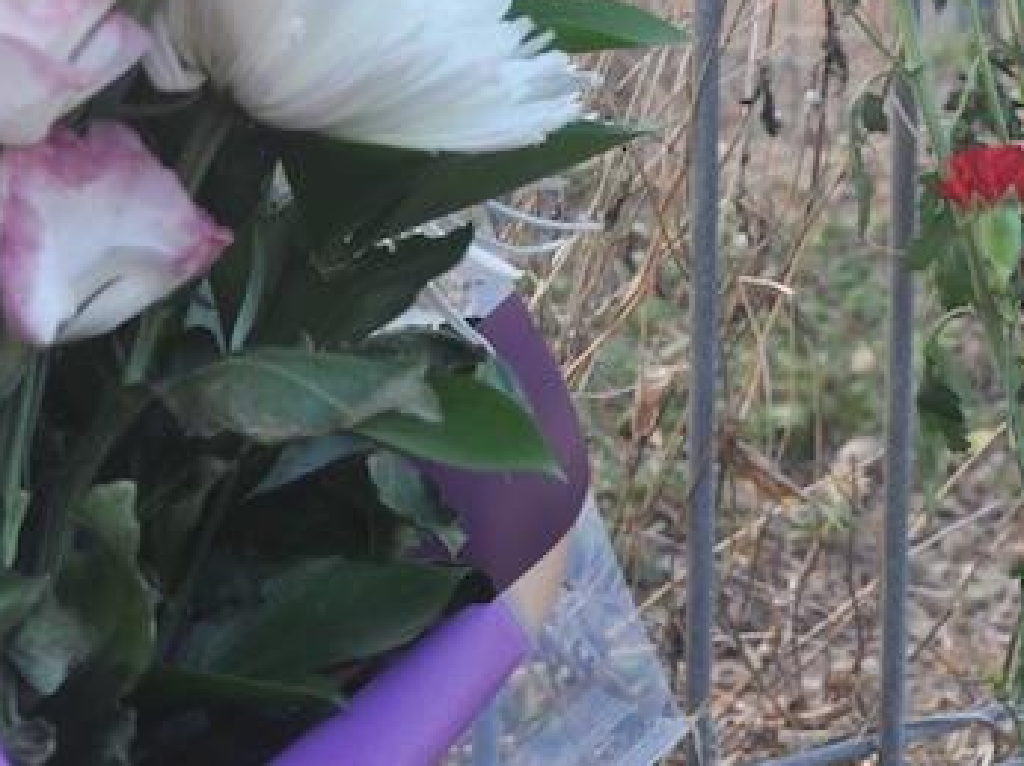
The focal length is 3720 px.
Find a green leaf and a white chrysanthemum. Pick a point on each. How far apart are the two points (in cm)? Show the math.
Green leaf: at (425, 179), depth ≈ 64.9 cm
White chrysanthemum: at (369, 31), depth ≈ 60.4 cm
Offset across the image ≈ 2.8 cm
Depth offset = 64.9 - 60.4 = 4.5 cm
Total distance = √(offset across the image² + depth offset²) = √(2.8² + 4.5²) = 5.3 cm
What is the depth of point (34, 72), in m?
0.579
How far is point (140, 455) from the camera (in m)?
0.643
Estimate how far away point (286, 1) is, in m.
0.601
